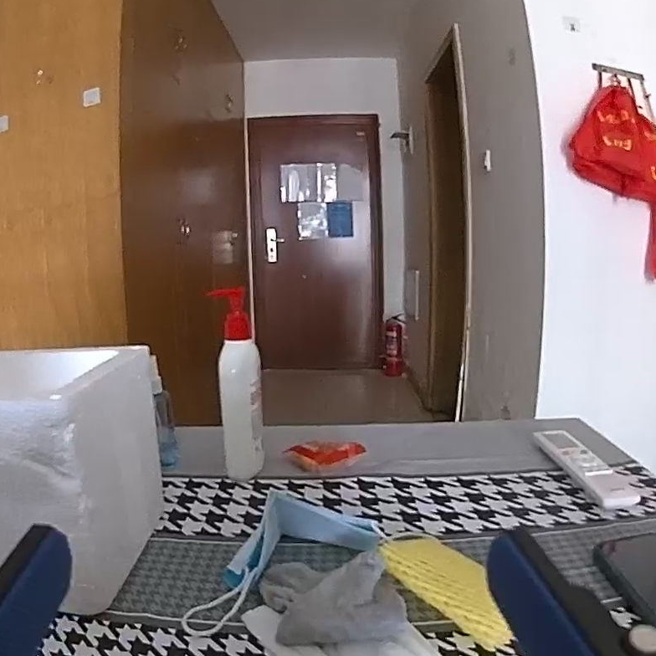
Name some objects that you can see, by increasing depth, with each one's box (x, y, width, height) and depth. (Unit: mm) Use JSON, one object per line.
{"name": "gray cloth", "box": [259, 551, 149, 95], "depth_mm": 300}
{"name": "yellow cloth", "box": [379, 537, 134, 112], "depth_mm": 321}
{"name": "blue face mask", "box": [181, 491, 201, 146], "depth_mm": 413}
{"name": "white remote control", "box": [533, 430, 108, 80], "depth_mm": 420}
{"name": "white pump bottle", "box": [209, 288, 55, 191], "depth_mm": 513}
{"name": "red snack packet", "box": [285, 441, 81, 31], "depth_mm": 552}
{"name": "clear spray bottle", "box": [151, 355, 28, 113], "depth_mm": 583}
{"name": "red fire extinguisher", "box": [382, 316, 23, 61], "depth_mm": 3834}

